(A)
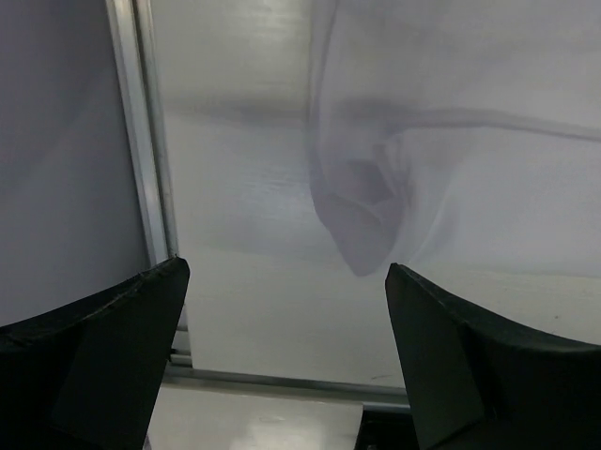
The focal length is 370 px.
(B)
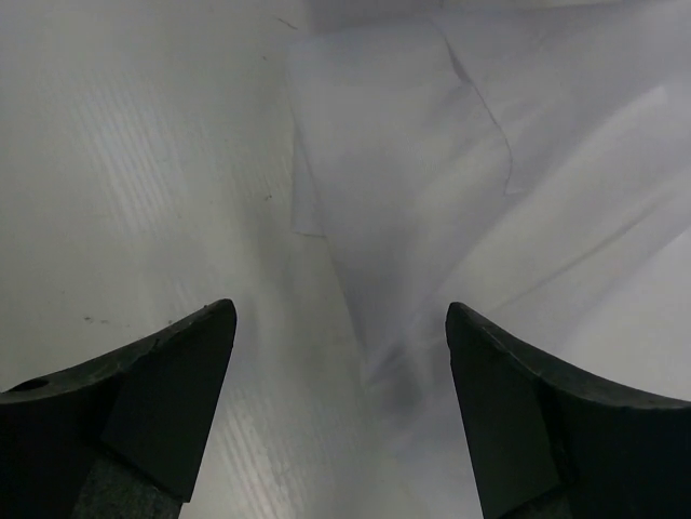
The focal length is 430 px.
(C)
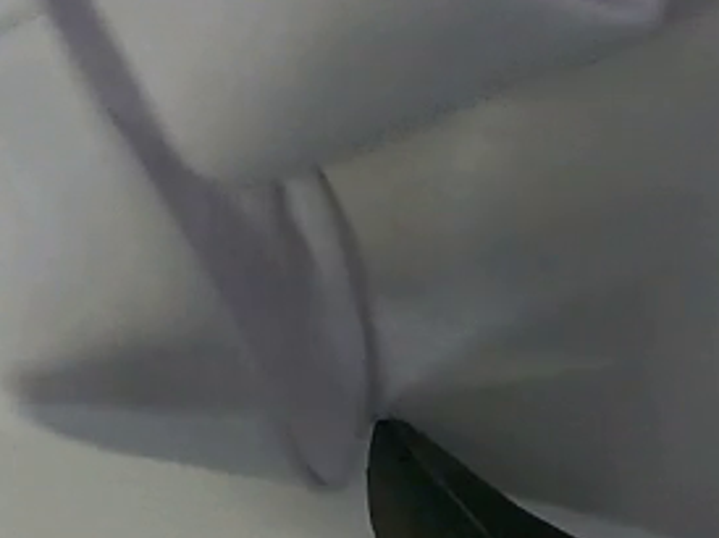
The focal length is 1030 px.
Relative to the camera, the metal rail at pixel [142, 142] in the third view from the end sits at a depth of 0.217 meters.
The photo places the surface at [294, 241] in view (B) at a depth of 0.186 meters.
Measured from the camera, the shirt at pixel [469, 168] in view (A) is 0.206 meters away.
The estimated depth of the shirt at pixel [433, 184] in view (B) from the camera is 0.183 meters.
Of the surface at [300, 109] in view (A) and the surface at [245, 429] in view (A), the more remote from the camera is the surface at [245, 429] in view (A).
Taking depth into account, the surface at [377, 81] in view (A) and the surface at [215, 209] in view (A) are 0.122 meters apart.
